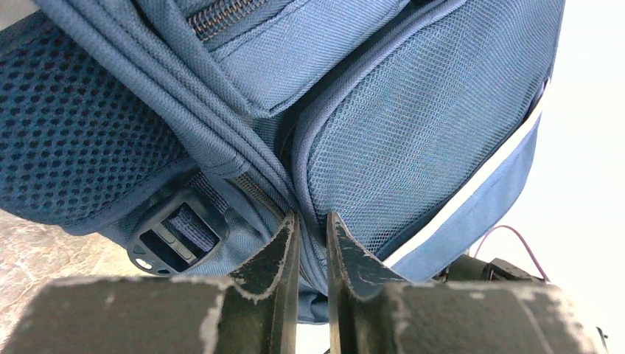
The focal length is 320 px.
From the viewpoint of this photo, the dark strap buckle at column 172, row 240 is fifteen centimetres away.
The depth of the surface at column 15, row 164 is eleven centimetres.
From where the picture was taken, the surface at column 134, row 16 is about nine centimetres away.
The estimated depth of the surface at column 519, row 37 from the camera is eighteen centimetres.
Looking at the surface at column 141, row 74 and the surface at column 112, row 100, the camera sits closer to the surface at column 141, row 74.
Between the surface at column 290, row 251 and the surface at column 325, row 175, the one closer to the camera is the surface at column 290, row 251.
